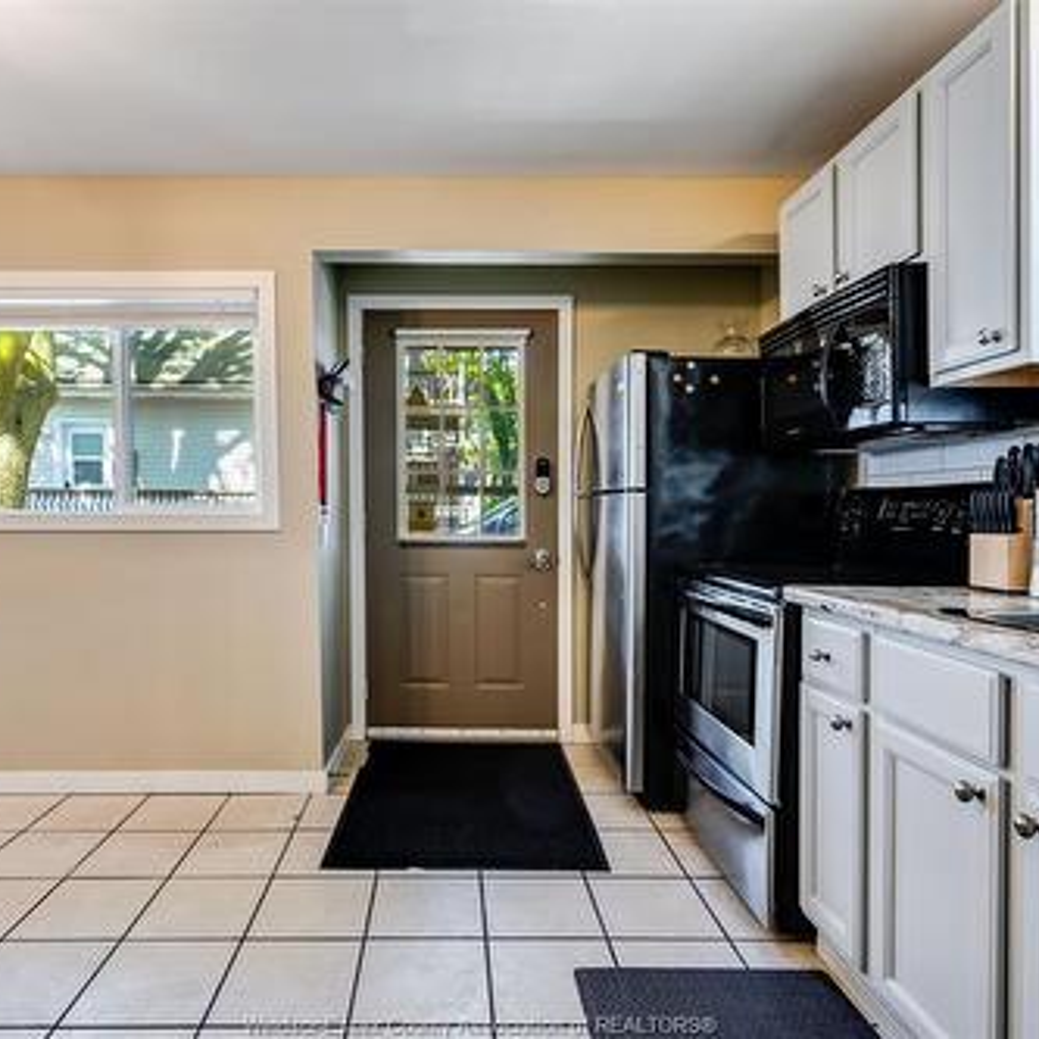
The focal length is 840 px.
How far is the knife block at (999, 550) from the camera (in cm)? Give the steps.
Edges: (1015, 496), (1015, 594)
Physical span ≈ 22.9 cm
Span in pixels = 594 − 496 = 98 px
Distance from the camera = focal length × physical span / span in pixels = 840 × 22.9 / 98 = 196.3 cm
